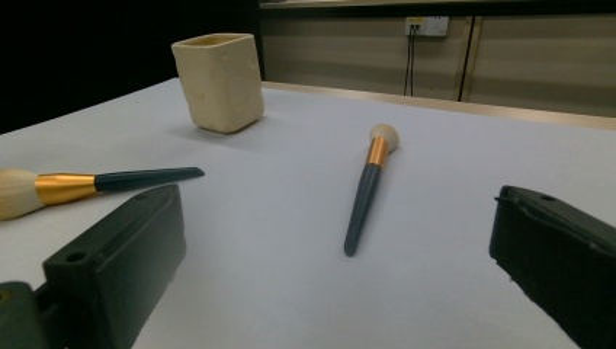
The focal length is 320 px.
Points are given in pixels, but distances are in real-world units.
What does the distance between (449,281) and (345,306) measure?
66 mm

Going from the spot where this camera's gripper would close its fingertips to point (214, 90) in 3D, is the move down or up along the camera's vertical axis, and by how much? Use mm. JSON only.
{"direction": "up", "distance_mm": 104}

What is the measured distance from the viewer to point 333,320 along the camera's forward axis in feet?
0.57

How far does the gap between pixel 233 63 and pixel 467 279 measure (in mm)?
320

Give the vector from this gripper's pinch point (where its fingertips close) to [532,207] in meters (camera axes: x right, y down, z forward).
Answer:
(0.042, 0.001, -0.042)

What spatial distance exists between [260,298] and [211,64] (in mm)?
267

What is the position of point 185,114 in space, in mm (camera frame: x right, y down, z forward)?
(-188, -92, 486)

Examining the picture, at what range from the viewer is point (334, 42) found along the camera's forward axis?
153.4 centimetres

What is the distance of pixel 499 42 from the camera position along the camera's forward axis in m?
1.25

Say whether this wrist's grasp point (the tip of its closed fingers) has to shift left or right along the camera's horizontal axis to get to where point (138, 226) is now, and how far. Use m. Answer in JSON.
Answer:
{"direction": "left", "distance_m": 0.046}

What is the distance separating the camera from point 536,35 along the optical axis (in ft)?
3.88

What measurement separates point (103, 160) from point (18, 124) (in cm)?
47.8

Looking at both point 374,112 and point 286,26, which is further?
point 286,26

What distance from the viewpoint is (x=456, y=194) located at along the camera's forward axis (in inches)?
10.36

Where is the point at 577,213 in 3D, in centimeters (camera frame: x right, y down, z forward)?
(5.8, 0.8, 6.8)

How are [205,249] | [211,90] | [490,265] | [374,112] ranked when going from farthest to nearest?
1. [374,112]
2. [211,90]
3. [205,249]
4. [490,265]

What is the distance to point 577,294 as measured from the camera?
0.06 m

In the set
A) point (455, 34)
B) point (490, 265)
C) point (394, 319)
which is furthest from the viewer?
point (455, 34)

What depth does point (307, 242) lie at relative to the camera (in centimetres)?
23.0

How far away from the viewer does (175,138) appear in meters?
0.41

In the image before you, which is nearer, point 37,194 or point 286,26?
point 37,194

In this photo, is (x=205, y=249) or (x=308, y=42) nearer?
(x=205, y=249)

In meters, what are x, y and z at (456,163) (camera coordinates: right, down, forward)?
(0.144, -0.010, 0.304)

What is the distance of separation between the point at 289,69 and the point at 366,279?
5.413 ft

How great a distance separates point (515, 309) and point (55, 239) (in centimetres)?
32.8

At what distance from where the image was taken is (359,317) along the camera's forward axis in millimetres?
175

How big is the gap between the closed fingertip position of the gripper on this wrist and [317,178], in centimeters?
18.9
